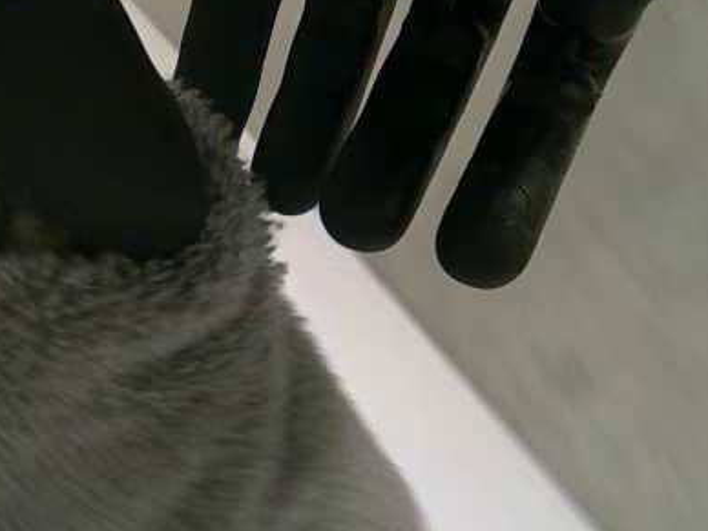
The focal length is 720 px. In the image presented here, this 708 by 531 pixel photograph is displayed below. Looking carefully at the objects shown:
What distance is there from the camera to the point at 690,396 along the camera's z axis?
0.576 meters

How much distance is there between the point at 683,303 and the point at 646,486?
14.4 centimetres

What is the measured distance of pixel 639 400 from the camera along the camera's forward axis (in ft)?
1.937

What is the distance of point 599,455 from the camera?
0.601 m

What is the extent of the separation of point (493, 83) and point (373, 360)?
282 millimetres

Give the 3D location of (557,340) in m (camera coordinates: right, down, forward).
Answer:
(0.165, 0.062, 0.616)

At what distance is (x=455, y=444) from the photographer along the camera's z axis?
1.666 feet

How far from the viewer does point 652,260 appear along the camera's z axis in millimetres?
590

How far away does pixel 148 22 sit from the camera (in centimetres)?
80.0

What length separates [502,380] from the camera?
2.077 feet

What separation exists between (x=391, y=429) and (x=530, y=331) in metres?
0.221

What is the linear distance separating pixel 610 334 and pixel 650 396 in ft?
0.180

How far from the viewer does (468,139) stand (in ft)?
2.153

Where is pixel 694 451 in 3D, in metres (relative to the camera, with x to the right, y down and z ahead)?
(0.254, 0.140, 0.574)

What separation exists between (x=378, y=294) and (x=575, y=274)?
0.163 metres

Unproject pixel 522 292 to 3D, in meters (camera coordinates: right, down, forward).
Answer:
(0.140, 0.023, 0.629)

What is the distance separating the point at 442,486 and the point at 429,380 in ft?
0.456

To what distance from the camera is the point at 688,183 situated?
0.580m
